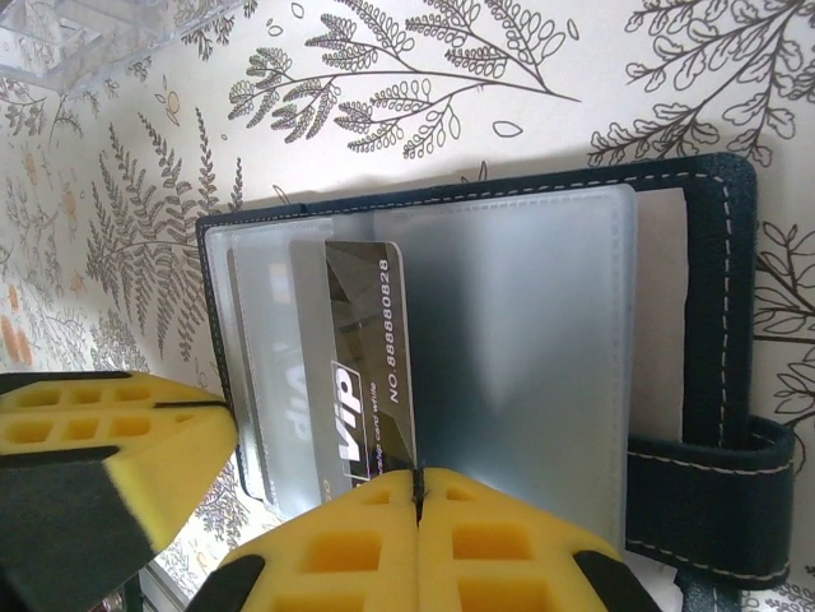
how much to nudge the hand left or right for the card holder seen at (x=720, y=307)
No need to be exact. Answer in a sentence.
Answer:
Laterally, the card holder seen at (x=720, y=307) lies away from the gripper tips by 5 centimeters right.
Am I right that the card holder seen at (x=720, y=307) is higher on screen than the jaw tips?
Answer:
Yes.
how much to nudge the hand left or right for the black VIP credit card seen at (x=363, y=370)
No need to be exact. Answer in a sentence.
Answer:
Laterally, the black VIP credit card seen at (x=363, y=370) lies away from the gripper tips by 1 centimeter left.
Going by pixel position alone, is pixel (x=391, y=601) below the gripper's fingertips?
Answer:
Yes.
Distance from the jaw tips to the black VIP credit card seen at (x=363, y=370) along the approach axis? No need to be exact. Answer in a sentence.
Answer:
The gripper's remaining advance to be level with the black VIP credit card seen at (x=363, y=370) is 2 centimeters.
